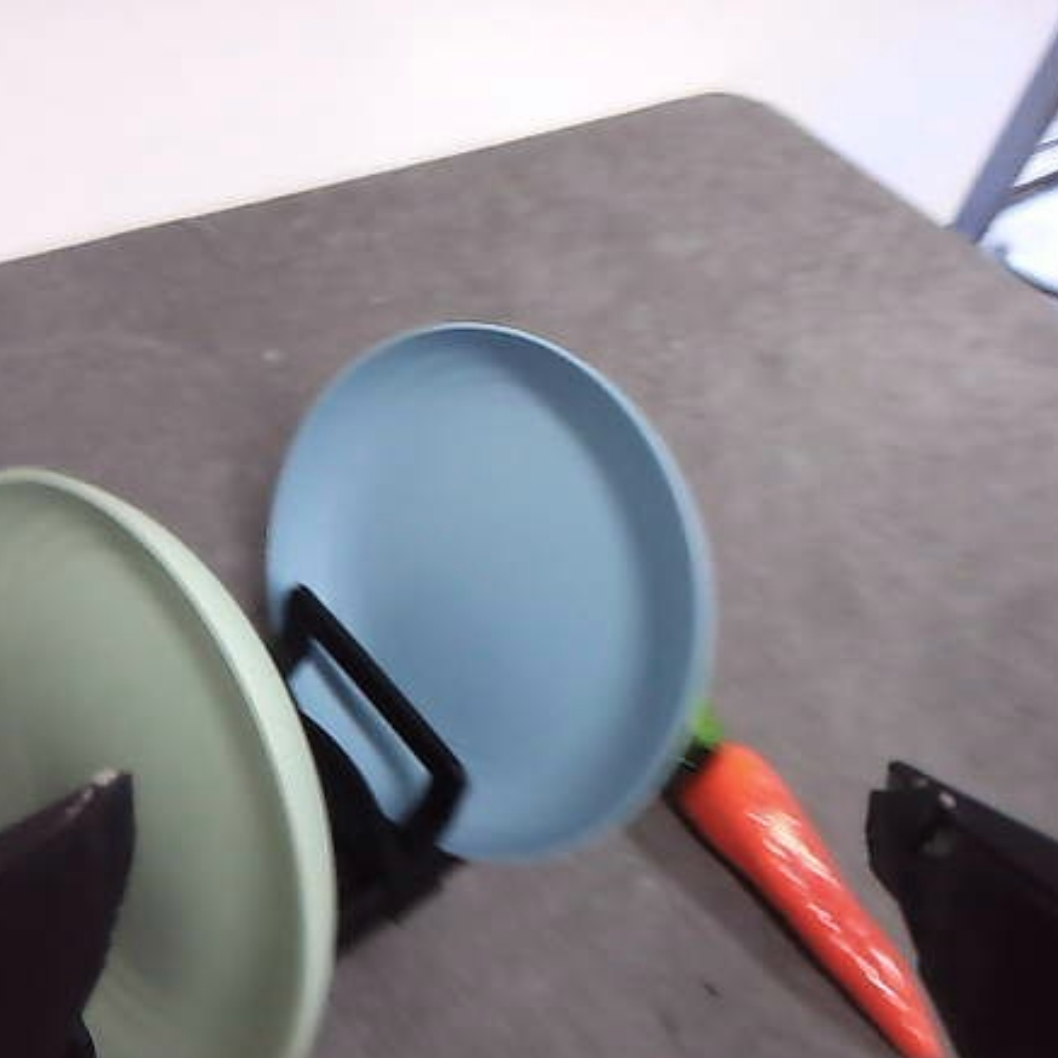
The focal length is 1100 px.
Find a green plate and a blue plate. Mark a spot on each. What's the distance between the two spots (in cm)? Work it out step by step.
Green plate: pixel (81, 652), depth ≈ 32.7 cm
Blue plate: pixel (483, 507), depth ≈ 42.9 cm
Difference across the image ≈ 12.7 cm
Depth difference = 42.9 - 32.7 = 10.2 cm
Straight-line distance = √(difference across the image² + depth difference²) = √(12.7² + 10.2²) = 16.3 cm
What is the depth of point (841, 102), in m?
1.096
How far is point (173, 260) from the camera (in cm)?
65.4
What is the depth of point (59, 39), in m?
0.554
